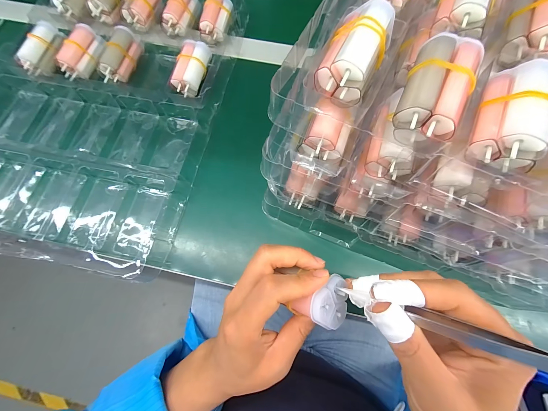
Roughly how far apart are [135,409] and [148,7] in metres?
0.458

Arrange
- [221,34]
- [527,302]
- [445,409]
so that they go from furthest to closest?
[221,34], [527,302], [445,409]

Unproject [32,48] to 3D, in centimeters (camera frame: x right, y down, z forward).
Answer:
(-30.2, -19.7, 29.3)

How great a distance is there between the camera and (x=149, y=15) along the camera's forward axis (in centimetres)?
32.5

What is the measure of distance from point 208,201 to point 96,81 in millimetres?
230

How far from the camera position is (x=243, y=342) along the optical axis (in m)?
0.152

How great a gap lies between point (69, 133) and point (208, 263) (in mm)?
236

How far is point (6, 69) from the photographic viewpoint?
0.301 m

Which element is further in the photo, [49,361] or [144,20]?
[49,361]

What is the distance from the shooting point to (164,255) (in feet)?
0.798

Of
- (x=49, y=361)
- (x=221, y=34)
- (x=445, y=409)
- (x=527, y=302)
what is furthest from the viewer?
(x=49, y=361)

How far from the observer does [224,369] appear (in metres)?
0.168

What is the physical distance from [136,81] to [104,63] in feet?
0.120

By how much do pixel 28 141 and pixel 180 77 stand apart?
0.190 m

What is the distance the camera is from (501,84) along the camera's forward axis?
0.502 feet

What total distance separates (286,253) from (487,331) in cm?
11.8

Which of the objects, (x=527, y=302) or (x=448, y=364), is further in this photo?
(x=527, y=302)

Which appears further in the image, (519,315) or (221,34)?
(221,34)

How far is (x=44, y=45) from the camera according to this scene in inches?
11.86

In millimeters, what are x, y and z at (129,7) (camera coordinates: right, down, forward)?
(-190, -261, 309)

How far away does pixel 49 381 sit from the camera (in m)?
0.829

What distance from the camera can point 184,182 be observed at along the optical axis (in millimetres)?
268

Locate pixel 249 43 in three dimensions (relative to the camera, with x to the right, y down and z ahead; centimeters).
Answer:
(-3.5, -23.5, 34.0)
